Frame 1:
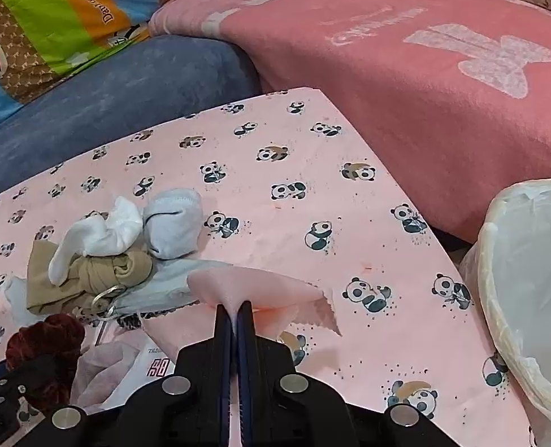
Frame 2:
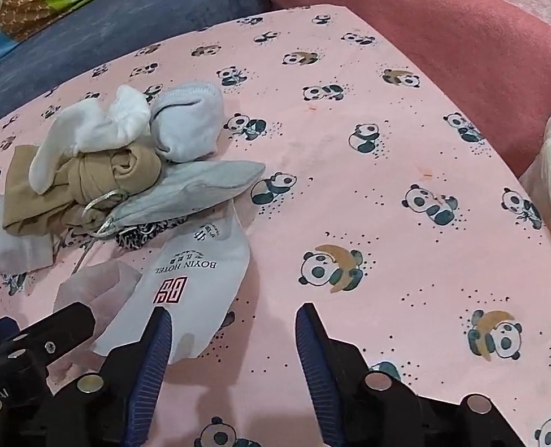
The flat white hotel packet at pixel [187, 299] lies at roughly 0.150 metres from the camera.
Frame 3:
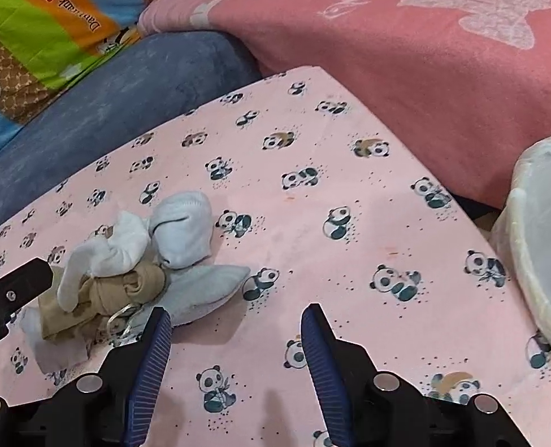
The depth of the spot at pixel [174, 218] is 0.269 metres.
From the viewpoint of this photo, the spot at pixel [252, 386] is 0.218 metres away.
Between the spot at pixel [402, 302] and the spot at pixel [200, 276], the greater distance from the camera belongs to the spot at pixel [200, 276].
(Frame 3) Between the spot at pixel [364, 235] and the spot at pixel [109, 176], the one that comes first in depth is the spot at pixel [364, 235].
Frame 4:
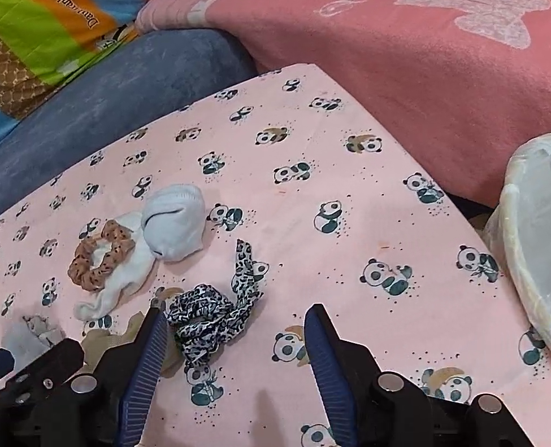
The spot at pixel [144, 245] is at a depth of 0.294 metres.
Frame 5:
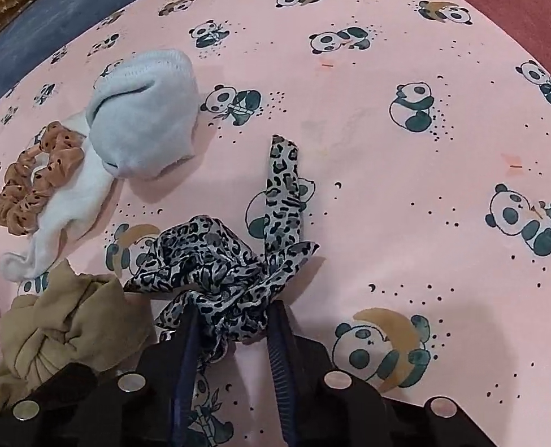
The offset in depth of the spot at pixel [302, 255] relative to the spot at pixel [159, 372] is 0.044 metres.
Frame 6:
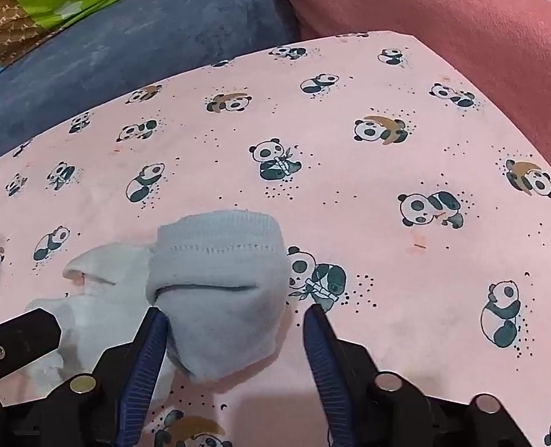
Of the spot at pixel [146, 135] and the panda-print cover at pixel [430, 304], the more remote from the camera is the spot at pixel [146, 135].
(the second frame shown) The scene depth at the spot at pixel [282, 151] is 0.249 metres.
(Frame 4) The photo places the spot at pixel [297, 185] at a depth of 0.312 metres.
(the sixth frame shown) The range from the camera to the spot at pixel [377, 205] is 0.178 metres.
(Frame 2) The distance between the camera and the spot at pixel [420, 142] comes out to 0.236 metres.
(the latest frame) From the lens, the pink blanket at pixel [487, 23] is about 0.262 metres away.
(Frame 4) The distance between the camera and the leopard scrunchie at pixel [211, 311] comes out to 0.233 metres.
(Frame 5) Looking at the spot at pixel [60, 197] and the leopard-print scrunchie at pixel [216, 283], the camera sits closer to the leopard-print scrunchie at pixel [216, 283].
